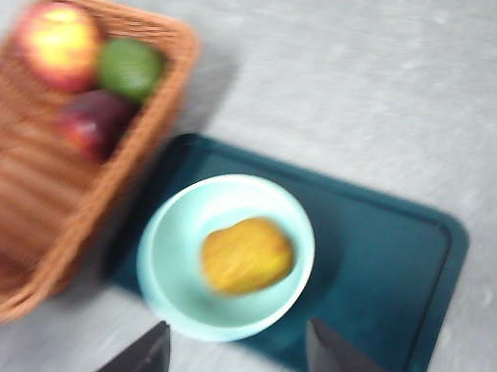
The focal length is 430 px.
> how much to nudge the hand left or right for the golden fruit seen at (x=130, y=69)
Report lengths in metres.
left: 0.090 m
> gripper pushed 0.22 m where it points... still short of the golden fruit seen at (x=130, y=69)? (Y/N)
Y
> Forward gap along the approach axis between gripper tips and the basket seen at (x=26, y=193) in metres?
approx. 0.293 m
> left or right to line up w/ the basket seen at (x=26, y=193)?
left
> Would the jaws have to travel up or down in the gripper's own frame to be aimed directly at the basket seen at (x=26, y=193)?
down
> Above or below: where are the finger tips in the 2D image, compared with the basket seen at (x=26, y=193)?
below
